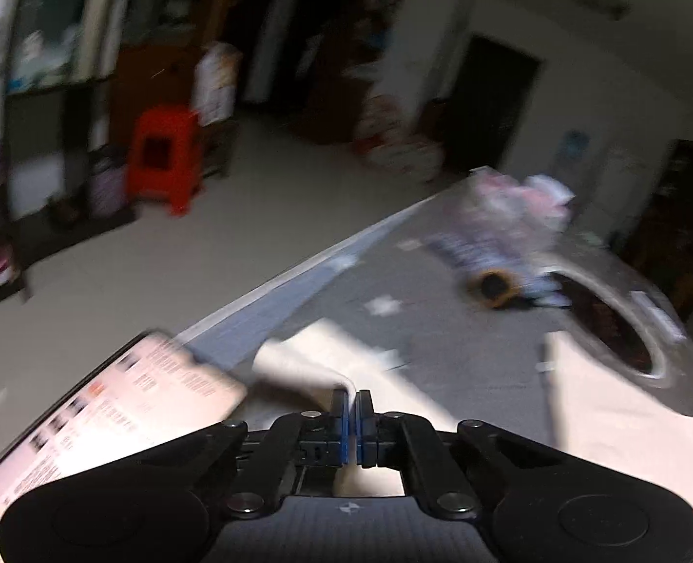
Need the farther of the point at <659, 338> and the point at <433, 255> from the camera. the point at <659, 338>
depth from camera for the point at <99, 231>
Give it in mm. 1293 mm
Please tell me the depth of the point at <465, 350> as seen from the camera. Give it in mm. 265 mm
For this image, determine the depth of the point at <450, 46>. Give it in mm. 3605 mm
